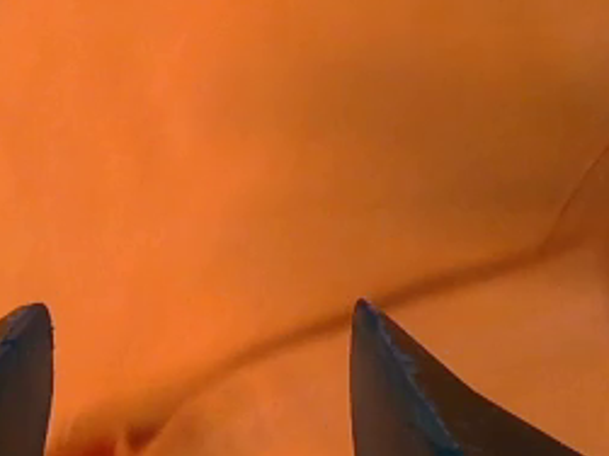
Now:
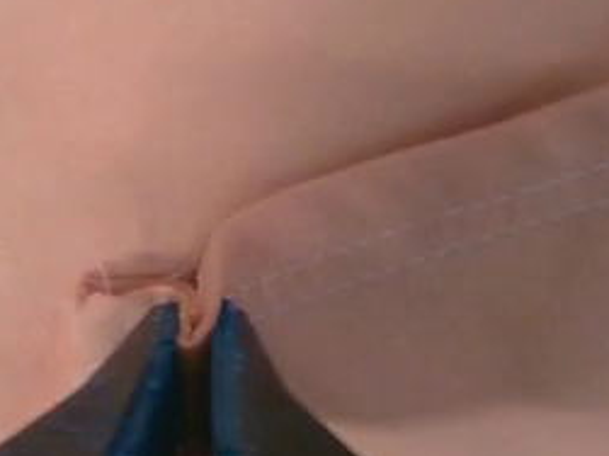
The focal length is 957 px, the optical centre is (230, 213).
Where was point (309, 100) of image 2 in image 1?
[233, 302]
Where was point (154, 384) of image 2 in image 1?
on the gripper
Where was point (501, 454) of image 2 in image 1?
out of view
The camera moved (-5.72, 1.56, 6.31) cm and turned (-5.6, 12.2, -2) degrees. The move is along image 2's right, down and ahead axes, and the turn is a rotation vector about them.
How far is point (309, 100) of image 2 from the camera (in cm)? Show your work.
Match in image 1: (233, 302)
Lens distortion: small
Without the rotation = (233, 302) rotated by (5.6, -12.2, 2) degrees = (25, 205)
Disparity in x = 25 − 309 = -284 px
Pixels from centre = 25 − 230 = -205 px
Depth = (focal length × move right − pixels from centre × move ahead) / disparity = (957 × (-5.72) − (-205) × 6.31) / (-284) = (-5474.04 − (-1293.55)) / (-284) = -4180.49 / (-284) = 14.7 cm
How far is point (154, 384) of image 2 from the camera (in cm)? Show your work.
Match in image 1: it moves with the camera, so can't triangulate
Depth ≈ 12.4 cm
